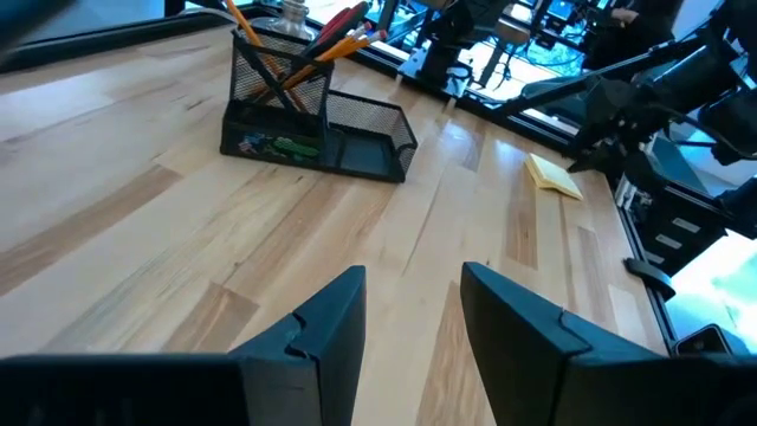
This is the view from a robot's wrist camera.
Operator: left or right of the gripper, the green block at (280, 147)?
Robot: left
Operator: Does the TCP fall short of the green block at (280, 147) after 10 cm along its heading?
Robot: yes
